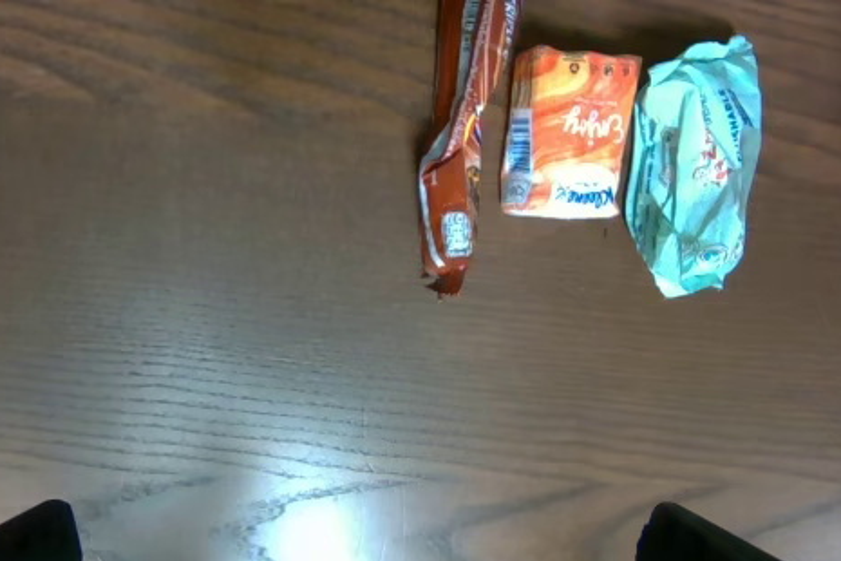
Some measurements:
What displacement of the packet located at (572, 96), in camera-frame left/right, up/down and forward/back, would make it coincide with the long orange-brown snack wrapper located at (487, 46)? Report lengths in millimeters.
left by 41 millimeters, up by 15 millimeters and back by 15 millimeters
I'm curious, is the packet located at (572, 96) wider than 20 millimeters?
yes
